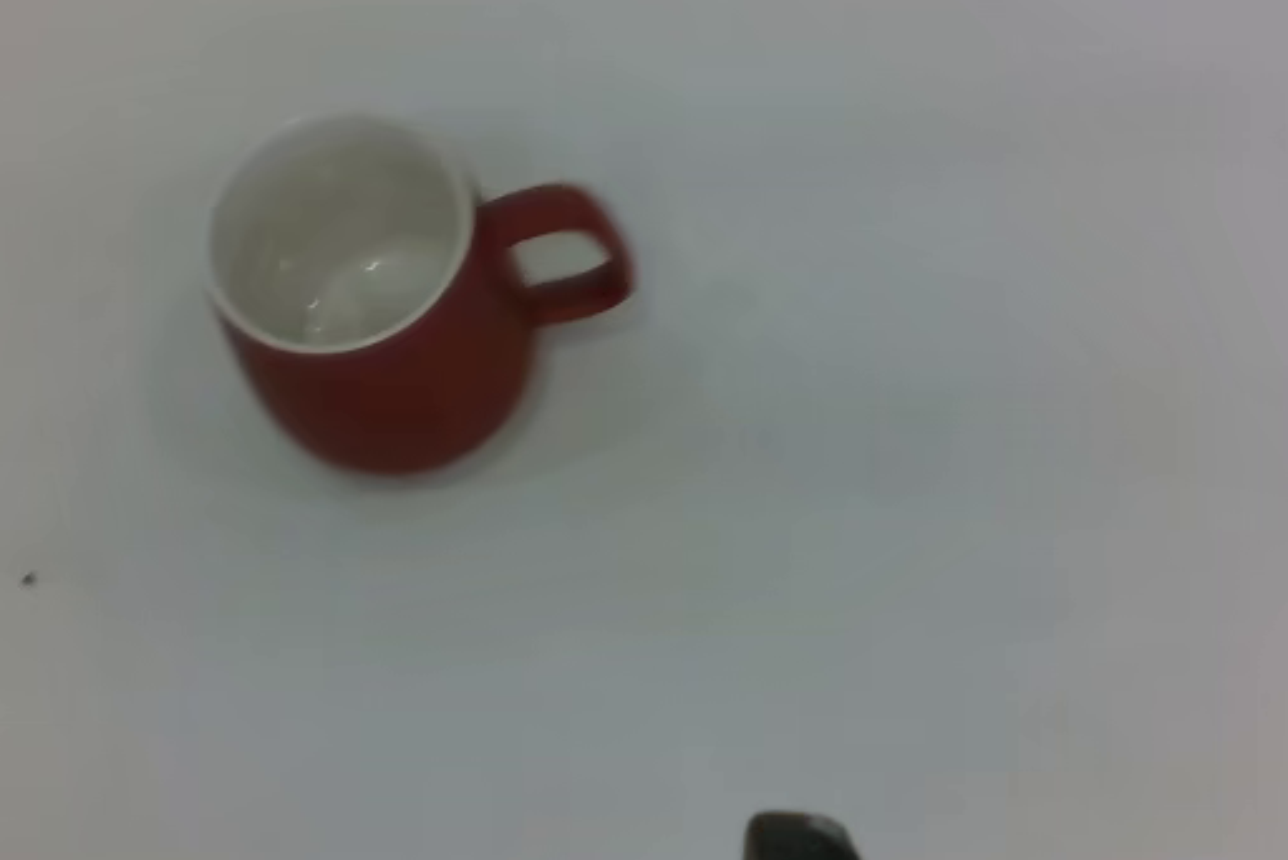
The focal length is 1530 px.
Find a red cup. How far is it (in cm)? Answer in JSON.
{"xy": [386, 351], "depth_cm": 40.6}
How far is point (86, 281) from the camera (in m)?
0.536
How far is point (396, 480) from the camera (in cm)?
49.0
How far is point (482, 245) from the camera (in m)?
0.421
